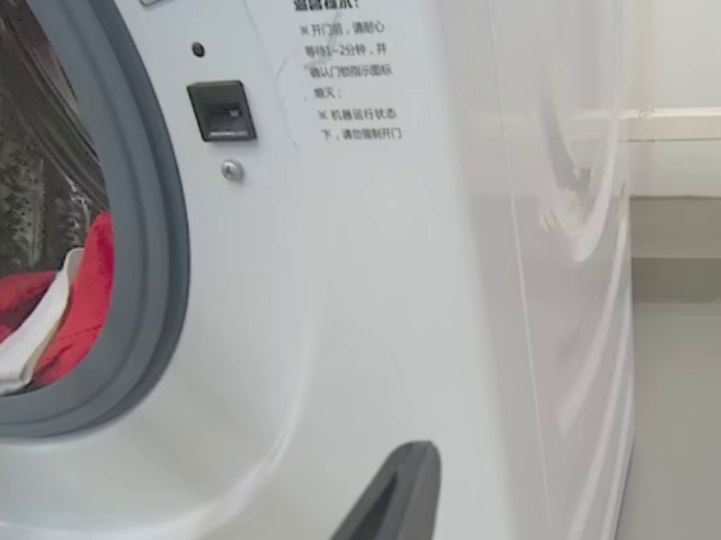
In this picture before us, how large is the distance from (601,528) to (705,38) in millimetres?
857

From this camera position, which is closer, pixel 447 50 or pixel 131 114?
pixel 447 50

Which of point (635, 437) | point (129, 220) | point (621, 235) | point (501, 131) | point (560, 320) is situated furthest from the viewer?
point (635, 437)

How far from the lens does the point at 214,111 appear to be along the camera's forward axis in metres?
0.321

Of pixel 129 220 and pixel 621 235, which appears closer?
pixel 129 220

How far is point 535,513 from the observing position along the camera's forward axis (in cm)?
36.0

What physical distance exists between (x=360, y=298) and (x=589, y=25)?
0.930 ft

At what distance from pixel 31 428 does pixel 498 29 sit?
1.101 ft

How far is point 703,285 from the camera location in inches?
41.53

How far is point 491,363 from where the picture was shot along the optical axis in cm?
29.9

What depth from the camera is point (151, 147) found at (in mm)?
340

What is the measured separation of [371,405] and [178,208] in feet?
0.377

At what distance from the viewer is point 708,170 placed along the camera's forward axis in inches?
47.12

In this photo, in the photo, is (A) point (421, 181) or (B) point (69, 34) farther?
(B) point (69, 34)

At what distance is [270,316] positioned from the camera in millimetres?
353

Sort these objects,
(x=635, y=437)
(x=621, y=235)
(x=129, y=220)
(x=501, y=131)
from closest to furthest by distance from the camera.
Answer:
(x=501, y=131), (x=129, y=220), (x=621, y=235), (x=635, y=437)

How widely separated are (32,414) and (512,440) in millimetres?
276

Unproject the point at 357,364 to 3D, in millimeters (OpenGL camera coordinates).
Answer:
(-2, -40, -323)

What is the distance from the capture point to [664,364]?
933mm

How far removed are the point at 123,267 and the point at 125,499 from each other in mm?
160

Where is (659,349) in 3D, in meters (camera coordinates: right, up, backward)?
(0.403, -0.102, -0.972)

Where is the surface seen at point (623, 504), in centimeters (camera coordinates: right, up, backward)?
(26.1, -23.8, -70.9)

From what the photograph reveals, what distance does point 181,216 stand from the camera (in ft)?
1.159
